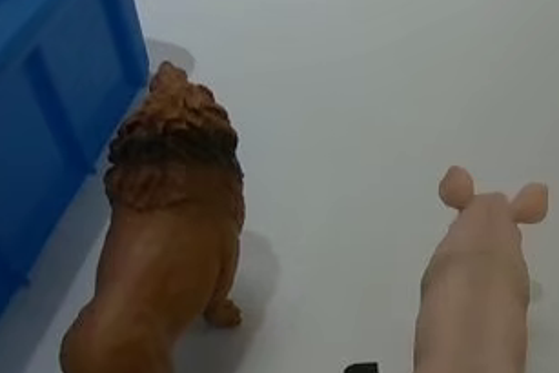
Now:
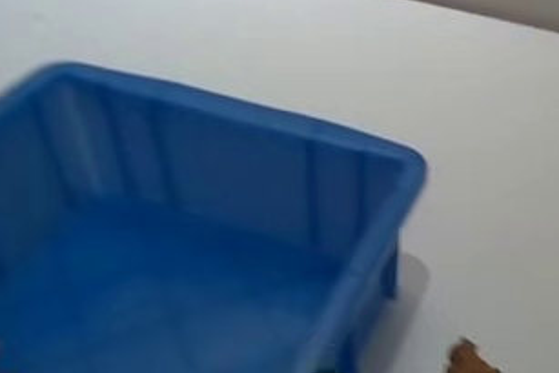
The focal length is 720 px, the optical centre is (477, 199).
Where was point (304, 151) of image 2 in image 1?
out of view
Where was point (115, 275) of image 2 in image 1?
out of view
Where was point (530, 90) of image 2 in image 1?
out of view
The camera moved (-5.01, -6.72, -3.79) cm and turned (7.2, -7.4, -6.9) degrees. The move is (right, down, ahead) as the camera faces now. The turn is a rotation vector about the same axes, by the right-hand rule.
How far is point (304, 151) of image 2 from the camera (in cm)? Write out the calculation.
Match in image 1: out of view, so can't triangulate
Depth by eye: about 30.9 cm
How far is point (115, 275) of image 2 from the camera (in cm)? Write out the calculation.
Match in image 1: out of view, so can't triangulate
Depth by eye: about 32.1 cm
